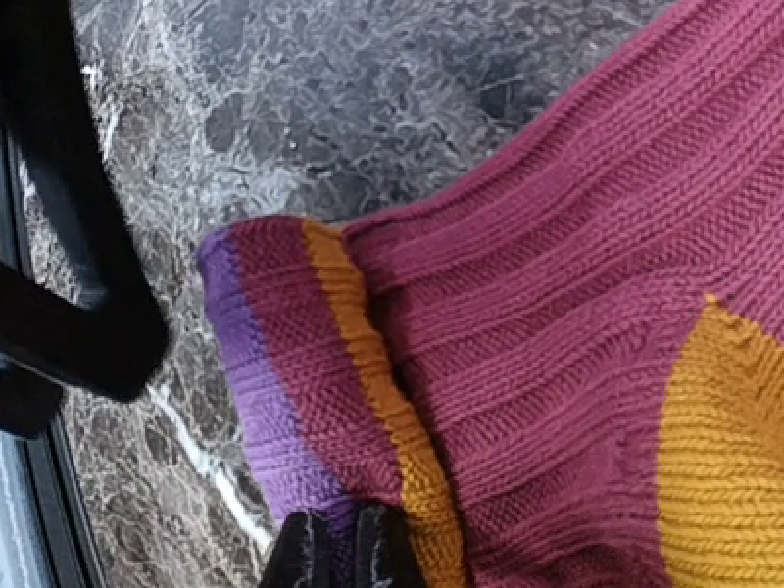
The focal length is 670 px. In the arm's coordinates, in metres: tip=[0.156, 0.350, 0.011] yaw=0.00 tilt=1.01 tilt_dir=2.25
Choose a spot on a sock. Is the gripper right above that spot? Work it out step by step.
Sock: pixel (657, 371)
Going straight down, the gripper lands at: (397, 528)
Offset right in the picture: about 0.048 m
Offset up in the picture: about 0.025 m
Picture right, in the arm's axes = (cos(yaw), sin(yaw)) = (cos(0.00), sin(0.00)) = (1.000, 0.000)
Picture up, in the arm's axes = (-sin(yaw), cos(yaw)) = (0.000, 1.000)
Move = offset right * picture right + offset up * picture up = 0.048 * (1.000, 0.000) + 0.025 * (0.000, 1.000) = (0.048, 0.025) m
New position = tip + move = (0.156, 0.350) + (0.048, 0.025) = (0.204, 0.375) m
Distance to move = sqrt(0.048^2 + 0.025^2) = 0.054 m
Lined up (within 0.02 m)? 0.054 >= 0.02, so no
